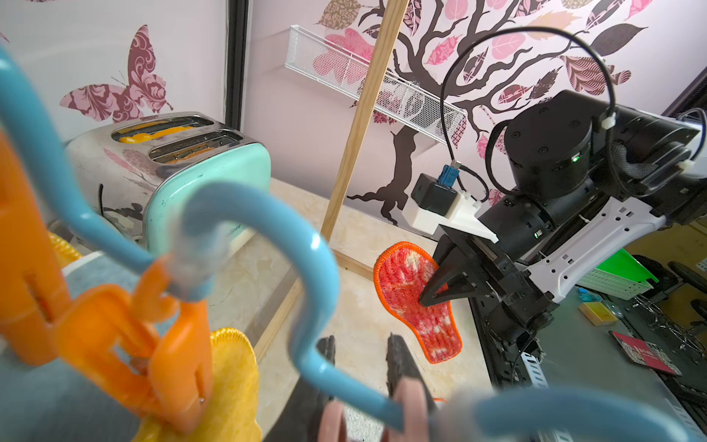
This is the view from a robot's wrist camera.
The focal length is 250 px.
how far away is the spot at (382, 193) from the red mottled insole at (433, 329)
about 525 millimetres
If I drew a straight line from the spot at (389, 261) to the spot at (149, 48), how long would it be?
about 539 millimetres
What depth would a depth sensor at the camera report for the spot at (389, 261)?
about 266 millimetres
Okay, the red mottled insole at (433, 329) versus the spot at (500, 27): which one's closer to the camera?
the red mottled insole at (433, 329)
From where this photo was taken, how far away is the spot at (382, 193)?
about 793 millimetres
